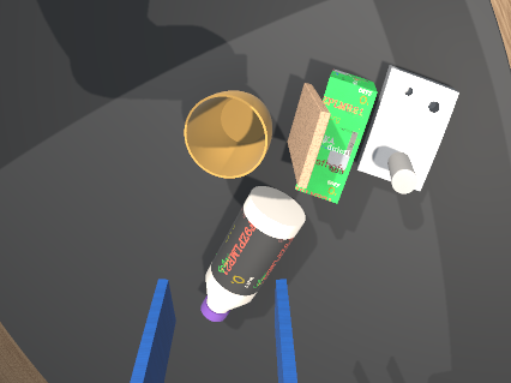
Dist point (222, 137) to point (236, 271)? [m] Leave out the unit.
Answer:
0.12
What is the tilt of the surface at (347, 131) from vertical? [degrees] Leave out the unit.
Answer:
90
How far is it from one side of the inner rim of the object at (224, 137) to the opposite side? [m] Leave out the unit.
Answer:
0.06
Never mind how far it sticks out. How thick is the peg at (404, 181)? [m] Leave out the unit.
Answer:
0.02
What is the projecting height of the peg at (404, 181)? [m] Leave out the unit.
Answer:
0.04
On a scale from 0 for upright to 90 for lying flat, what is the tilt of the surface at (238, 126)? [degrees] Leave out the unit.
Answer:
90
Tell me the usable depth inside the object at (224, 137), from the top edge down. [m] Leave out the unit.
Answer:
0.06
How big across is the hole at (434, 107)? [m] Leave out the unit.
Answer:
0.01
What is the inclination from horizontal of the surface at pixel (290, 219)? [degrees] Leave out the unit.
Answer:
90
